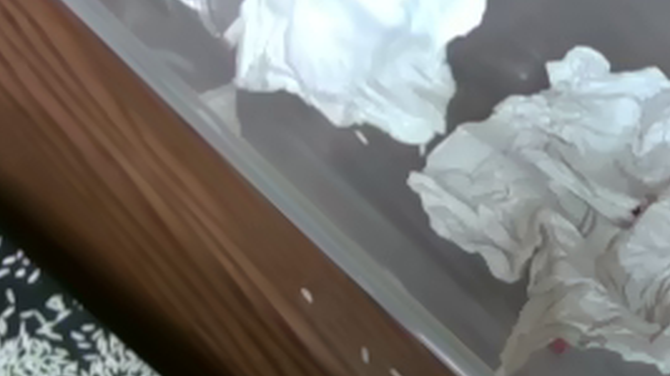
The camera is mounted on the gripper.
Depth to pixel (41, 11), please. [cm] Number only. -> 39.4
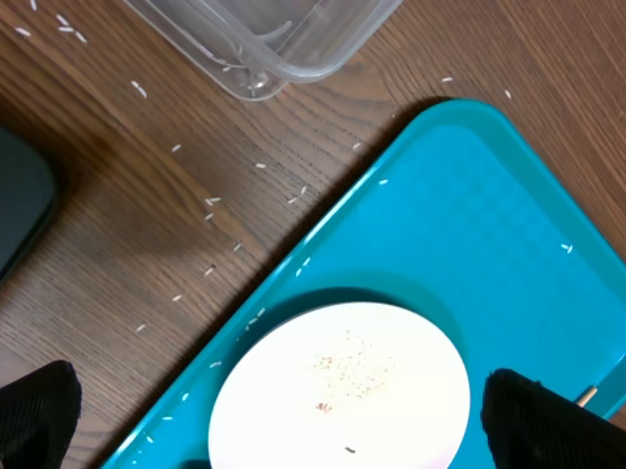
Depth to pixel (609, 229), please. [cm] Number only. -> 34.0
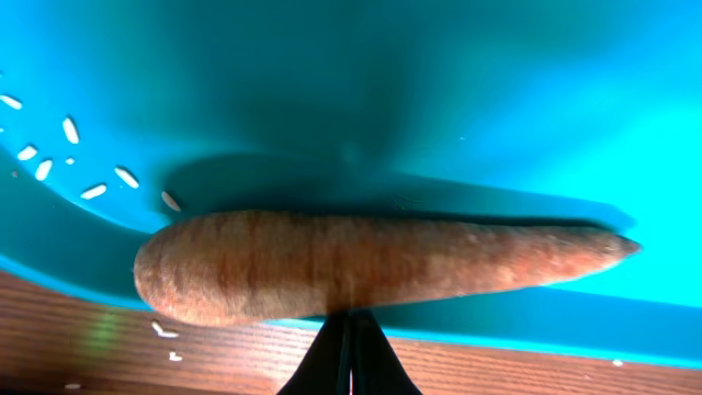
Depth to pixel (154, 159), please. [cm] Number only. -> 8.4
